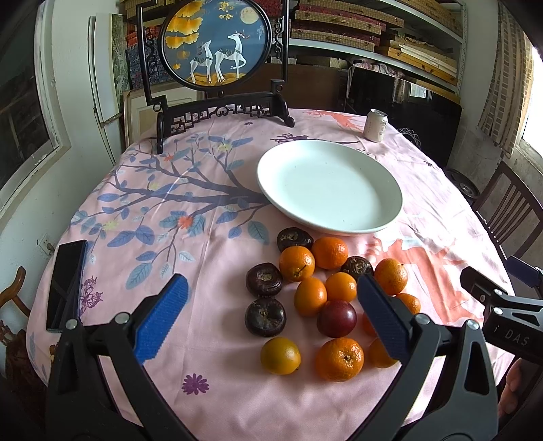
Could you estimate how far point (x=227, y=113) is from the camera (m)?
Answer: The depth is 0.540 meters.
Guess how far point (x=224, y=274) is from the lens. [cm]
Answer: Close to 23.4 centimeters.
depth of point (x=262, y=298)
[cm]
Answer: 20.3 centimeters or so.
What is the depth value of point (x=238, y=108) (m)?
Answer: It's roughly 0.553 meters from the lens.
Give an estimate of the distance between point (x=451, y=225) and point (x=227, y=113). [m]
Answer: Just about 0.622 meters.
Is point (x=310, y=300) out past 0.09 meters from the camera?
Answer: Yes
